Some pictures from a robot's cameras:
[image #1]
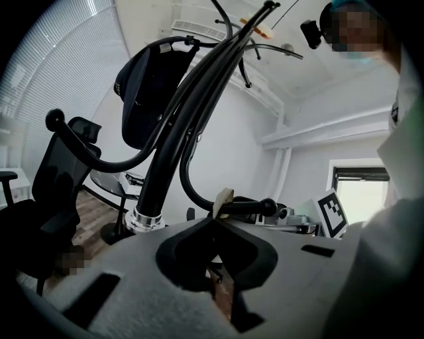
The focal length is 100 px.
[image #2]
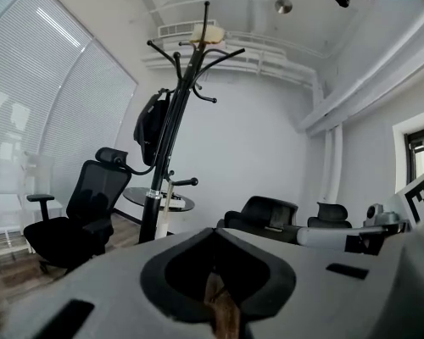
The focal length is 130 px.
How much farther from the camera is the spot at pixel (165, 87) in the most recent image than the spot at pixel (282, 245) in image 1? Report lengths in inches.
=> 78.3 inches.
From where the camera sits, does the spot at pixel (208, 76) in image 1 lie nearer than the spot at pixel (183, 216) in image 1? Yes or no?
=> Yes.
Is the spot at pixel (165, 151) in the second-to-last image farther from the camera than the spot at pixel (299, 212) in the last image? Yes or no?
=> No.
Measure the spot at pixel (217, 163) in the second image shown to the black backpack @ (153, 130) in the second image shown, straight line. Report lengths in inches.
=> 53.2 inches.
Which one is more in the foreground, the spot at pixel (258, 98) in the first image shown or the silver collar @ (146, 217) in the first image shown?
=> The silver collar @ (146, 217) in the first image shown.
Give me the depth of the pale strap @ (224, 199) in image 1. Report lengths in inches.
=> 4.5 inches.
